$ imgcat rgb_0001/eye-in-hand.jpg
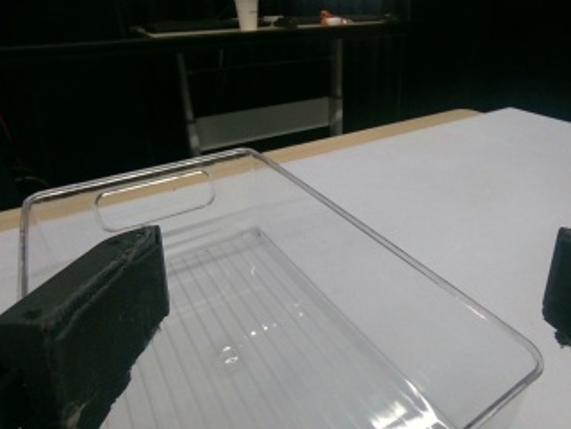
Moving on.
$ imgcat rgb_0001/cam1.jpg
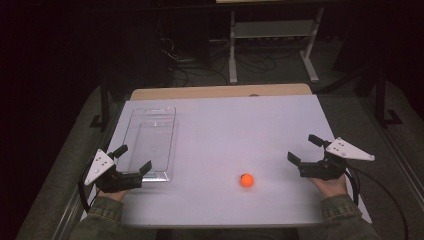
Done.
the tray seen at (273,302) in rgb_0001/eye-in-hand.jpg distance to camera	11 inches.
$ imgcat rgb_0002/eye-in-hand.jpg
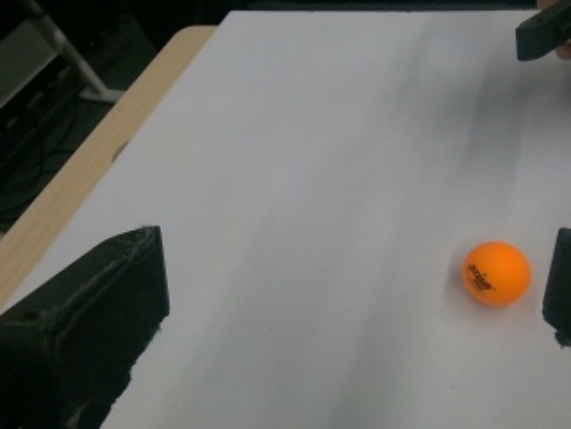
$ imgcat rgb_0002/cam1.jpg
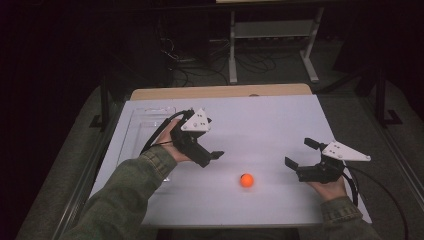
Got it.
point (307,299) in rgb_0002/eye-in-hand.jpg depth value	11 inches.
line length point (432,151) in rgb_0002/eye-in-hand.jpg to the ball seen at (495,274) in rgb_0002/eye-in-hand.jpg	6 inches.
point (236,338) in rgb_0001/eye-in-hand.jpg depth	10 inches.
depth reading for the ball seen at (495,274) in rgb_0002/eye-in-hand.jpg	9 inches.
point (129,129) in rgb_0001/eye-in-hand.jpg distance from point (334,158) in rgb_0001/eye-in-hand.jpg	43 inches.
